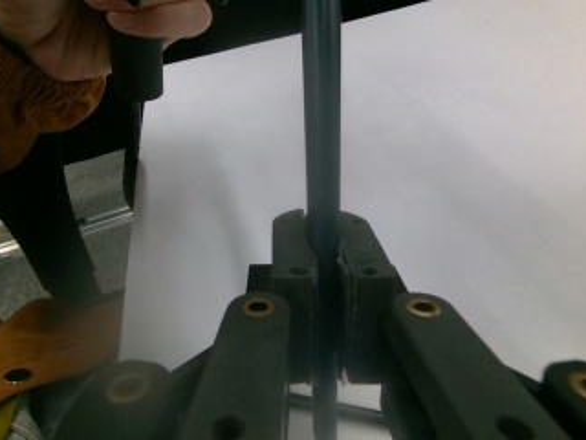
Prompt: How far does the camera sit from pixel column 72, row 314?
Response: Approx. 34.6 cm.

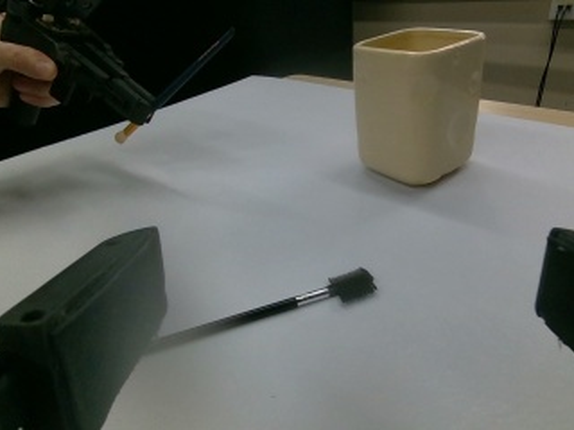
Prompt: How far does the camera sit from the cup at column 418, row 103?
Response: Approx. 27.5 cm.

